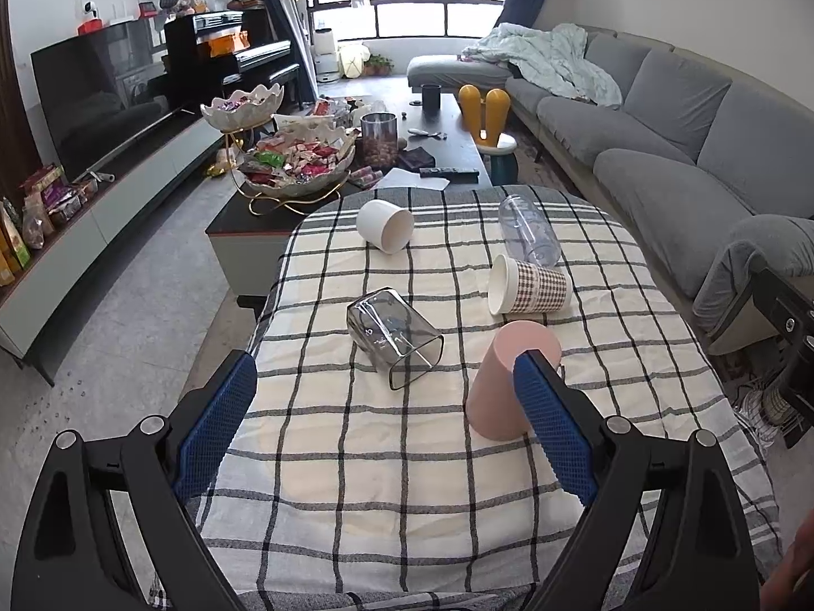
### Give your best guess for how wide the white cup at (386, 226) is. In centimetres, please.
Around 8.5 centimetres.

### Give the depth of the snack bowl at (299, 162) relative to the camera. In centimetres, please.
Around 78.5 centimetres.

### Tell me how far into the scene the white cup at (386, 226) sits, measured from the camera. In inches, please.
Around 18.6 inches.

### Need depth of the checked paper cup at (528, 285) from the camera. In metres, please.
Around 0.371 metres.

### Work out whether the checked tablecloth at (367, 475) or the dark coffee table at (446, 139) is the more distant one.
The dark coffee table.

